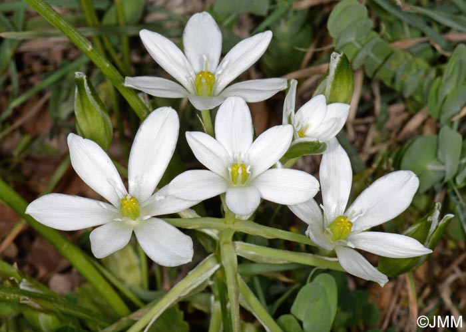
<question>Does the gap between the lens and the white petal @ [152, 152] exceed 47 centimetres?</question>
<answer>Nope.</answer>
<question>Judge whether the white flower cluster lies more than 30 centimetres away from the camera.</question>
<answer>Nope.</answer>
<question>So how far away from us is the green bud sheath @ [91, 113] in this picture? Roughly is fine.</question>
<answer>23 centimetres.</answer>
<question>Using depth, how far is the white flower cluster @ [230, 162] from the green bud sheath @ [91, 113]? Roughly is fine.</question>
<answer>4 centimetres.</answer>
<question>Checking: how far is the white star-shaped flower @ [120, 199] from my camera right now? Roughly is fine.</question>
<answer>22 centimetres.</answer>
